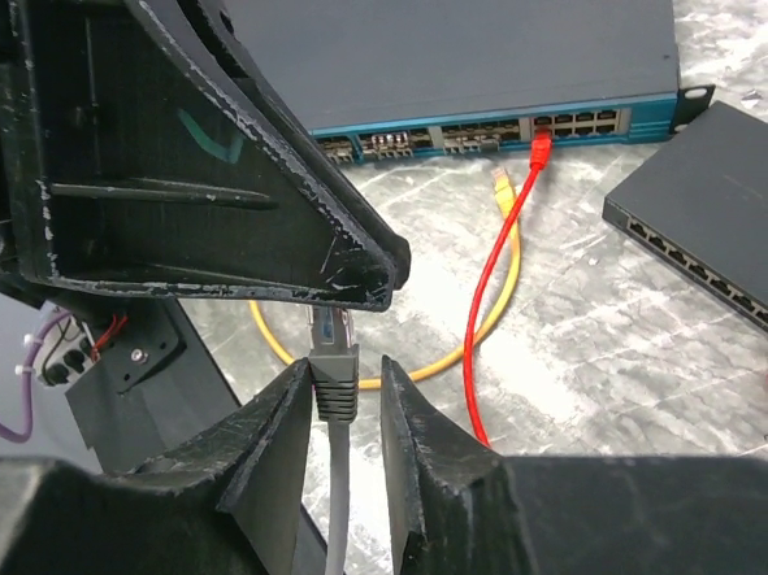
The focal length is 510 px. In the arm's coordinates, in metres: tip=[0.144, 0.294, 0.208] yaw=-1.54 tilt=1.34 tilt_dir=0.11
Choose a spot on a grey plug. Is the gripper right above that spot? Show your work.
Grey plug: pixel (330, 327)
Going straight down, the gripper lands at: (344, 372)
Error right in the image ≈ 0.003 m
Error up in the image ≈ 0.007 m
Image right, in the arm's axes = (cos(yaw), sin(yaw)) = (cos(-1.54), sin(-1.54)) = (0.031, -1.000)
Image up, in the arm's axes = (-sin(yaw), cos(yaw)) = (1.000, 0.031)
Move = error right · image right + error up · image up = 0.003 · (0.031, -1.000) + 0.007 · (1.000, 0.031) = (0.007, -0.003) m
New position = tip + move = (0.144, 0.294) + (0.007, -0.003) = (0.151, 0.291) m
Distance to move = √(0.007² + (-0.003)²) = 0.008 m
Lined up (within 0.02 m)? 0.008 < 0.02, so yes
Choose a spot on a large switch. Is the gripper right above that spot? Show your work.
Large switch: pixel (456, 53)
Going straight down, the gripper lands at: (344, 372)
Error right in the image ≈ 0.027 m
Error up in the image ≈ 0.307 m
Image right, in the arm's axes = (cos(yaw), sin(yaw)) = (cos(-1.54), sin(-1.54)) = (0.031, -1.000)
Image up, in the arm's axes = (-sin(yaw), cos(yaw)) = (1.000, 0.031)
Move = error right · image right + error up · image up = 0.027 · (0.031, -1.000) + 0.307 · (1.000, 0.031) = (0.308, -0.017) m
New position = tip + move = (0.144, 0.294) + (0.308, -0.017) = (0.452, 0.277) m
Distance to move = √(0.308² + (-0.017)²) = 0.308 m
Lined up (within 0.02 m)? 0.308 ≥ 0.02, so no
